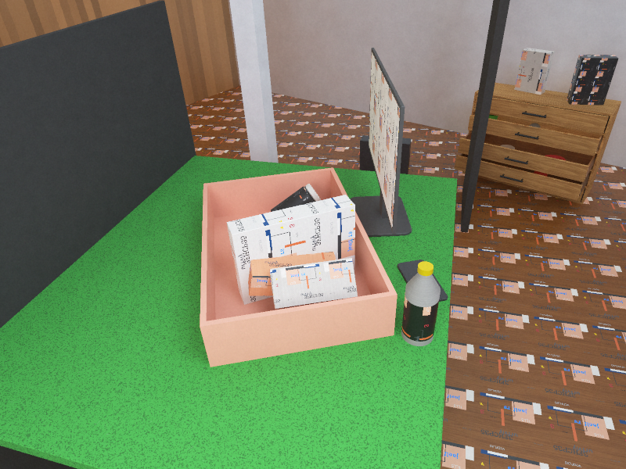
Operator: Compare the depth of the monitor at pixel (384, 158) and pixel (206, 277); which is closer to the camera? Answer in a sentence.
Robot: Comparing how far the monitor at pixel (384, 158) and pixel (206, 277) are from the camera, the nearer is pixel (206, 277).
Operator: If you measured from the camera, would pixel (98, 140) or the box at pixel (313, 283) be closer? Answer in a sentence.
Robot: Comparing pixel (98, 140) and the box at pixel (313, 283), the smaller distance from the camera belongs to the box at pixel (313, 283).
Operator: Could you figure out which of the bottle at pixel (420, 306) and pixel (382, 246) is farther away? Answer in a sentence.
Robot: Of the bottle at pixel (420, 306) and pixel (382, 246), the one with the larger depth is pixel (382, 246).
